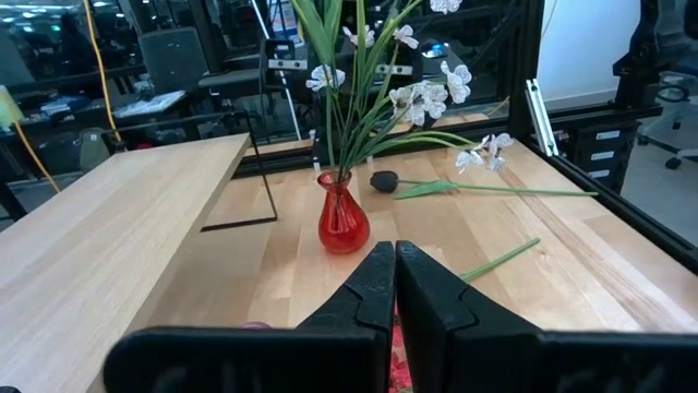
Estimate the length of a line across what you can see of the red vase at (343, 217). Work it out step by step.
Physical size ≈ 10.3 cm
Endpoints: (342, 175), (344, 253)
Size in pixels = √((344 - 342)² + (253 - 175)²) = 78 px
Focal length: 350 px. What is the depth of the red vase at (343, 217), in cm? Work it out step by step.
Depth = focal length · physical size / size in pixels = 350 · 10.3 / 78 = 46.2 cm
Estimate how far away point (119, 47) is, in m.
3.110
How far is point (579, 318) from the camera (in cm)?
33.3
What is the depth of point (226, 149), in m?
0.450
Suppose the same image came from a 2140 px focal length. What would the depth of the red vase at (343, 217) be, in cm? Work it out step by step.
Depth = focal length · physical size / size in pixels = 2140 · 10.3 / 78 = 282.6 cm
